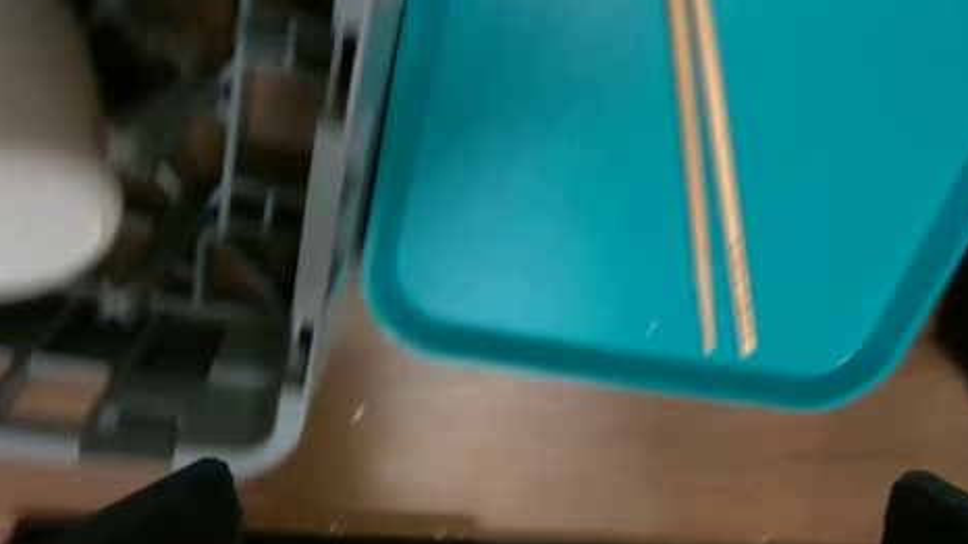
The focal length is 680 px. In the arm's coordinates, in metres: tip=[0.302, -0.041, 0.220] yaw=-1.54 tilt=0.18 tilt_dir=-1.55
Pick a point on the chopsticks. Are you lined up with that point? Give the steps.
Chopsticks: at (715, 131)
Going straight down, the gripper lands at: (472, 111)
Offset right in the image ≈ 0.112 m
Offset up in the image ≈ -0.013 m
Image right, in the arm's axes = (cos(yaw), sin(yaw)) = (cos(-1.54), sin(-1.54)) = (0.031, -1.000)
Image up, in the arm's axes = (-sin(yaw), cos(yaw)) = (1.000, 0.031)
Move = offset right × image right + offset up × image up = 0.112 × (0.031, -1.000) + (-0.013) × (1.000, 0.031) = (-0.010, -0.112) m
New position = tip + move = (0.302, -0.041) + (-0.010, -0.112) = (0.292, -0.153) m
Length of the move = √((-0.010)² + (-0.112)²) = 0.112 m
Lined up (within 0.02 m)? 0.112 ≥ 0.02, so no
